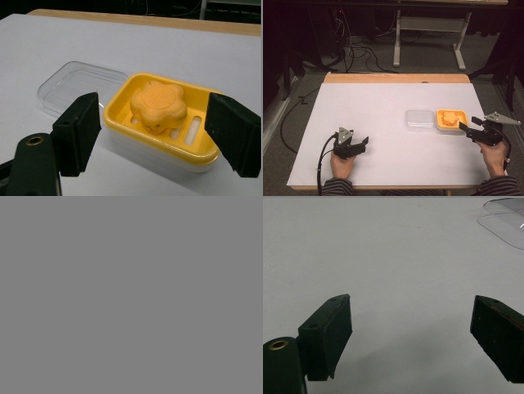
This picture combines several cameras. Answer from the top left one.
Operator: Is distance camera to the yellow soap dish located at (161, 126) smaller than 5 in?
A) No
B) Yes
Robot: A)
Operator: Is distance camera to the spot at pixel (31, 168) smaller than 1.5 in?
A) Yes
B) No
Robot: B)
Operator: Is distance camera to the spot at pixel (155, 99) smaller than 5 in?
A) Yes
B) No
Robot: B)
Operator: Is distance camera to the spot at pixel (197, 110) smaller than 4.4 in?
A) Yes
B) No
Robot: B)
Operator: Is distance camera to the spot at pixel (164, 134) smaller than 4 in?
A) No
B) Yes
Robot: A)
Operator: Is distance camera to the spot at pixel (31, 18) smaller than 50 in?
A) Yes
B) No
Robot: A)
